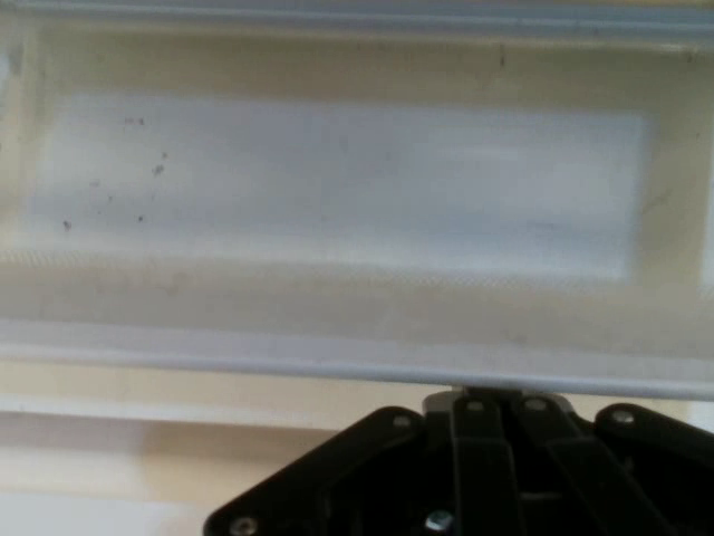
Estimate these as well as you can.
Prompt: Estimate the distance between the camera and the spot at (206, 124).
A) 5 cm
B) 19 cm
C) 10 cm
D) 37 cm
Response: D)

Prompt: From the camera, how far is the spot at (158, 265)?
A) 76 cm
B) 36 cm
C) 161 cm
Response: B)

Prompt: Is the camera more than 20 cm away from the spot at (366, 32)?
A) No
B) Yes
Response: B)

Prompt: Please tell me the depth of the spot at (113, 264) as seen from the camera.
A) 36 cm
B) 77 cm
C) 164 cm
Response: A)

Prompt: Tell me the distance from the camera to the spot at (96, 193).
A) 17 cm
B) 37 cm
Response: B)

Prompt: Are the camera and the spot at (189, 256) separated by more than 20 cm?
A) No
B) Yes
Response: B)

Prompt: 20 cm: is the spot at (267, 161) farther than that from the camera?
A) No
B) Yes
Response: B)

